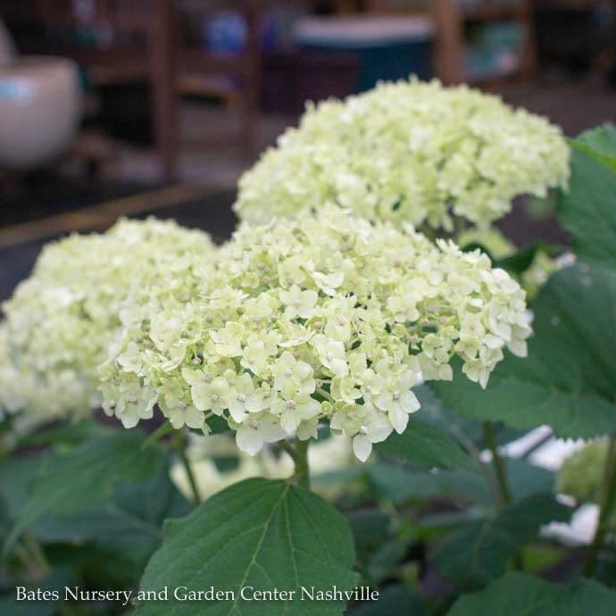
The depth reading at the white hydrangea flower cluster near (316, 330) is 576 mm.
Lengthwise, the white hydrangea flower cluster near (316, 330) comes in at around 175 mm.
